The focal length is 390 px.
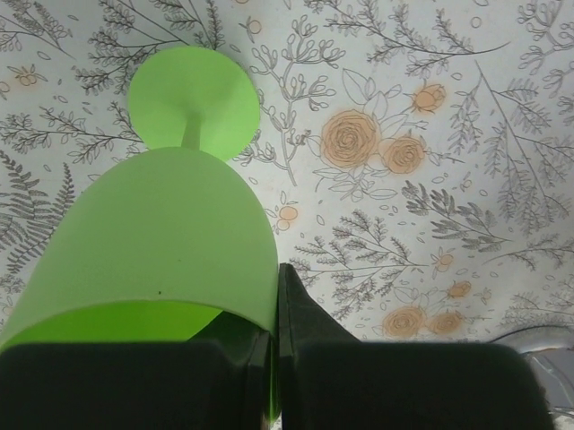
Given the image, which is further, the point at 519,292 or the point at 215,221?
the point at 519,292

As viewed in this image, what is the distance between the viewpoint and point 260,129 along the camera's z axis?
242 millimetres

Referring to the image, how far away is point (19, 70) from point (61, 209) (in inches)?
3.44

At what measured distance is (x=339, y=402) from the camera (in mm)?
31

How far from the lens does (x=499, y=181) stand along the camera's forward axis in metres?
0.28

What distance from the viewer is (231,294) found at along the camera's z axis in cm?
8.9

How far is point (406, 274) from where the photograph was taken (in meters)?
0.32

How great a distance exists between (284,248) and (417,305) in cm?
13.6

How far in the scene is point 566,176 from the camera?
11.27 inches

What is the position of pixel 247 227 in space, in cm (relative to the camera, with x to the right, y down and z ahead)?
(-1.1, 0.4, 11.1)

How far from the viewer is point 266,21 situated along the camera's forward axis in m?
0.21

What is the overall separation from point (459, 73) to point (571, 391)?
364mm

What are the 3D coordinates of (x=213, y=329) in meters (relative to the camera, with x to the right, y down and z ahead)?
(-0.016, 0.025, 0.083)

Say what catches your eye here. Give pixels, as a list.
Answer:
- green wine glass [152, 242]

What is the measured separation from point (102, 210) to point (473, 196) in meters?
0.26

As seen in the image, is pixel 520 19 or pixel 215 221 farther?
pixel 520 19

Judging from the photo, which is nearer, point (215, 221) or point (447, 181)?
point (215, 221)

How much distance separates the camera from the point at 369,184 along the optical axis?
0.27 m
